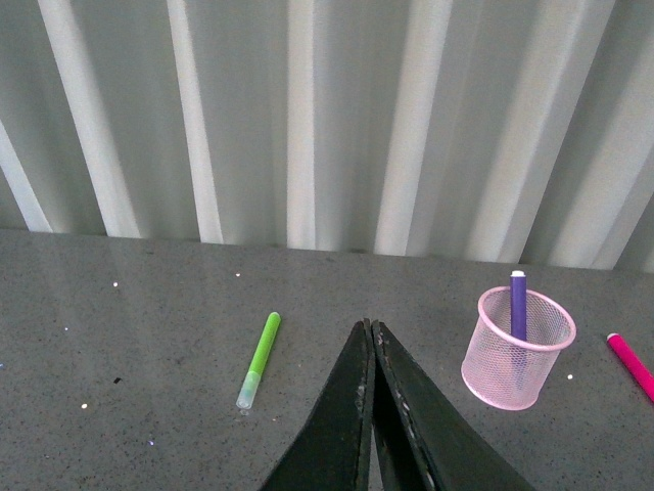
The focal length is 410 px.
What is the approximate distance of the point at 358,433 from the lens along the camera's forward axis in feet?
0.208

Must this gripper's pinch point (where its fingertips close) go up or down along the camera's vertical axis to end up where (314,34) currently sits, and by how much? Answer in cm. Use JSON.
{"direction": "up", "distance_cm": 27.6}

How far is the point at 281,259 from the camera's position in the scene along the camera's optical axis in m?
0.644

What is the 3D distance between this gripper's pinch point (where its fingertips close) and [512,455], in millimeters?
359

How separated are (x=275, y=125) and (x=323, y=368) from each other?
35.3 cm

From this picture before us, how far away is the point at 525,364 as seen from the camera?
1.240 ft

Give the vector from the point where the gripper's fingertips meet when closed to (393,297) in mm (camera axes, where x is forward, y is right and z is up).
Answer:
(473, 86, -43)

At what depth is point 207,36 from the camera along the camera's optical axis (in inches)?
19.74

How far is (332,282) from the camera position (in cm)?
59.7

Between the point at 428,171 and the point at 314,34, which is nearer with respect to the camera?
the point at 314,34

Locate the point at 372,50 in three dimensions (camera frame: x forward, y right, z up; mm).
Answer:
(533, 60, 263)

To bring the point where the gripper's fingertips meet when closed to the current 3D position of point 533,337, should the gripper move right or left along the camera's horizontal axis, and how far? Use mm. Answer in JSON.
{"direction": "right", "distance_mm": 216}

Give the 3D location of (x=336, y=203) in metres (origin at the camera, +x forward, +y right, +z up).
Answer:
(0.633, 0.016, 0.075)

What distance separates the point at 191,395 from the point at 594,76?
639mm

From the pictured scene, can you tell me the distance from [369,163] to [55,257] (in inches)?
19.74

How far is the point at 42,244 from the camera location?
648 millimetres

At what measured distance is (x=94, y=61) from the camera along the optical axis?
0.523 metres

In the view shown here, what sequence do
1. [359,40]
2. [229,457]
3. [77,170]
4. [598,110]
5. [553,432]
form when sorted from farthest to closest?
[77,170], [598,110], [359,40], [553,432], [229,457]

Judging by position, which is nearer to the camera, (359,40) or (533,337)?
(533,337)

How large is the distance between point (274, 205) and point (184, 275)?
18.3 centimetres

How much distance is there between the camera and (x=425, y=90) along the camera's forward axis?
517 mm

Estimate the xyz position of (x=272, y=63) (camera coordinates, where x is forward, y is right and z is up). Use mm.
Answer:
(549, -73, 253)

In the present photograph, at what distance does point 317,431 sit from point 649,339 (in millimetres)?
631

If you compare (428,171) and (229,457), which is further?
(428,171)

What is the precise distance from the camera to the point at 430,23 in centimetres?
47.3

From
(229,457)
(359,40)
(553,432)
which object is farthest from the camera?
(359,40)

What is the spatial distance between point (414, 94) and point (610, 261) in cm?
44.3
